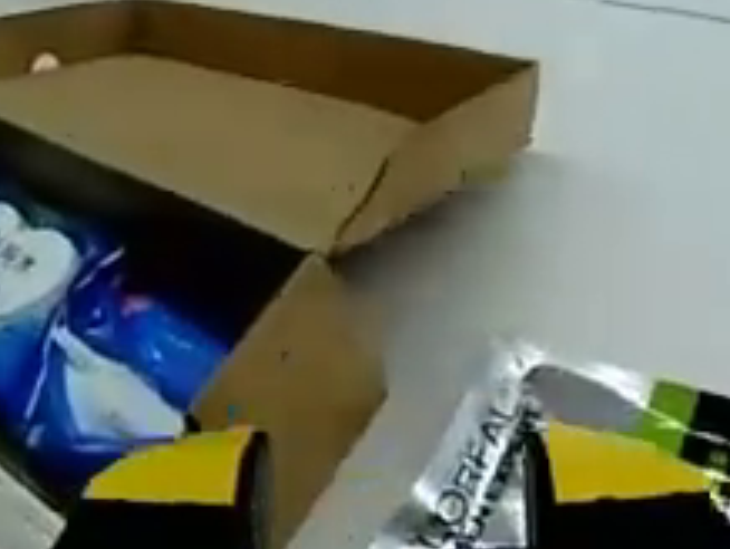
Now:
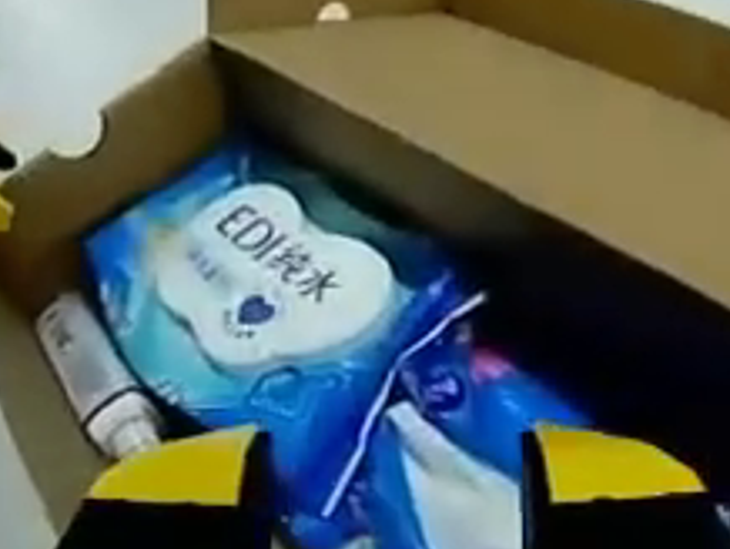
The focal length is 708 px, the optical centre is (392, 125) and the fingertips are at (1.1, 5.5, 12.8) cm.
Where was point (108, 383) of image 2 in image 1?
out of view
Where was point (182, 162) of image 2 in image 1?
out of view
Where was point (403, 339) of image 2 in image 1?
[70, 289]
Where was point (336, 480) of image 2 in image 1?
[31, 393]
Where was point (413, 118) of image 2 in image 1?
[81, 135]
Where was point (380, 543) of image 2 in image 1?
[47, 423]
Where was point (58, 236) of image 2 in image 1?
out of view
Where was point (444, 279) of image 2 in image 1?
[98, 244]
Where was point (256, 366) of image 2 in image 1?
out of view
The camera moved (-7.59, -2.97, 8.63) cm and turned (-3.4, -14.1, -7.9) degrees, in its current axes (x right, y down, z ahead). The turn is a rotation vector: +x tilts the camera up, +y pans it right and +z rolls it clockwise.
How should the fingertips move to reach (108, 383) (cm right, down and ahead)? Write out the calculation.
Same point in image 1: out of view, so can't triangulate
Depth: about 24.9 cm
Right of the camera: about -11.1 cm
Down from the camera: about 10.2 cm
Offset = (right, down, depth) - fingertips = (-11.1, 10.2, 24.9) - (1.1, 5.5, 12.8) = (-12.2, 4.7, 12.1) cm
Is that point where the fingertips would close? no
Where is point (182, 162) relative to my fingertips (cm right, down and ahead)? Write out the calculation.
Same point in image 1: out of view, so can't triangulate
Depth: about 32.4 cm
Right of the camera: about -9.9 cm
Down from the camera: about 1.7 cm
Offset = (right, down, depth) - fingertips = (-9.9, 1.7, 32.4) - (1.1, 5.5, 12.8) = (-11.0, -3.8, 19.6) cm
Is that point where the fingertips would close? no
